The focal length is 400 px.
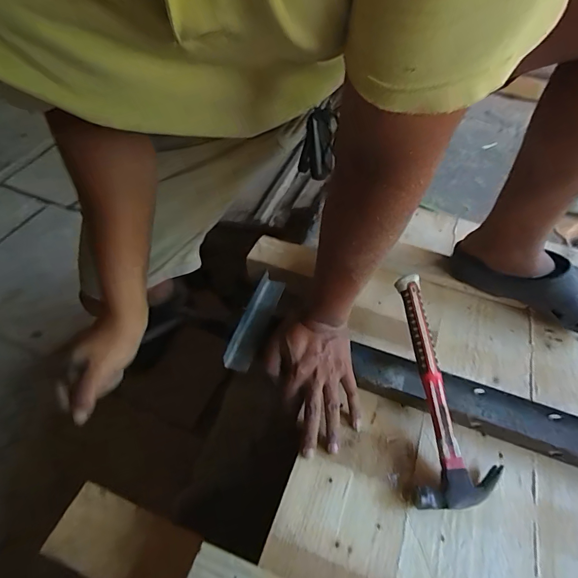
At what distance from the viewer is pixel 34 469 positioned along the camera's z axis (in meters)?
0.914

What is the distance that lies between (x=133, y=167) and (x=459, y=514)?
518 millimetres

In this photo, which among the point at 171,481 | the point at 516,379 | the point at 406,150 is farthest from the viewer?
the point at 171,481

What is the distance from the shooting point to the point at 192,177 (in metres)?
0.477

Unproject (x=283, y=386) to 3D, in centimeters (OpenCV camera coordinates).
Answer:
(-0.7, 12.0, 48.8)

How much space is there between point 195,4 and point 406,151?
0.145 m

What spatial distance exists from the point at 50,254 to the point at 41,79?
136.4 centimetres

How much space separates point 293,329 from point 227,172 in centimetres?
21.0

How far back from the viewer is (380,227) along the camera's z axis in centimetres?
31.0

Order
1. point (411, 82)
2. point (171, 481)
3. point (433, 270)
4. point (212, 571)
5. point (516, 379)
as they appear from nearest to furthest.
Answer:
point (411, 82), point (212, 571), point (516, 379), point (433, 270), point (171, 481)

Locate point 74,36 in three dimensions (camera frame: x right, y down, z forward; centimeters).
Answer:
(-12.1, -14.3, 22.4)

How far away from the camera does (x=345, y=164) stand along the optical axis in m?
0.299

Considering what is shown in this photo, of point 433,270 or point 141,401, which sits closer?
point 433,270

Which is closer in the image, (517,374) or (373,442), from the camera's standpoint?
(373,442)

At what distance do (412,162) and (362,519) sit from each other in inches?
14.46

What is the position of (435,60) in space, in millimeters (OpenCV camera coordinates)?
(70, -110, 190)

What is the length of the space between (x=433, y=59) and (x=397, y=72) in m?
0.018

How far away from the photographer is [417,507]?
1.416 feet

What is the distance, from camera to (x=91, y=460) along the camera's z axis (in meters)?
0.778

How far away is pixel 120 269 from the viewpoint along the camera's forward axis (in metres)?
0.427

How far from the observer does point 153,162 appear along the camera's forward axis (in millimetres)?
444

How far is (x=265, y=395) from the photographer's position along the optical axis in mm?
709

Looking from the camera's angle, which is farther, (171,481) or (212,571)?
(171,481)
